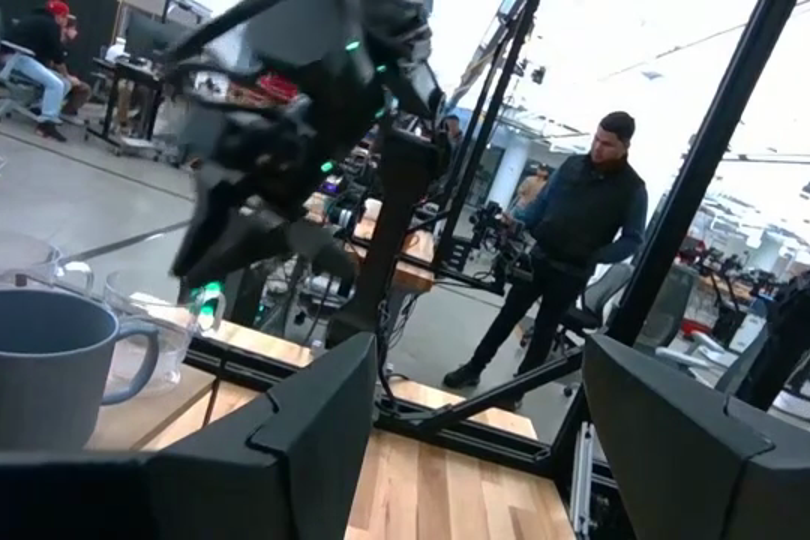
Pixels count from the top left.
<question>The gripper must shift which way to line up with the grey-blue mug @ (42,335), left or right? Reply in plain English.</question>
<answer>left</answer>
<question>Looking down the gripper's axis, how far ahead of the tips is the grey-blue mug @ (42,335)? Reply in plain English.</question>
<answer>Approx. 18.7 cm.</answer>
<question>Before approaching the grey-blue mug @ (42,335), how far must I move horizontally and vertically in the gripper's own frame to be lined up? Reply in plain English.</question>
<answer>It's 27.6 cm left and 9.1 cm down in the gripper's frame.</answer>
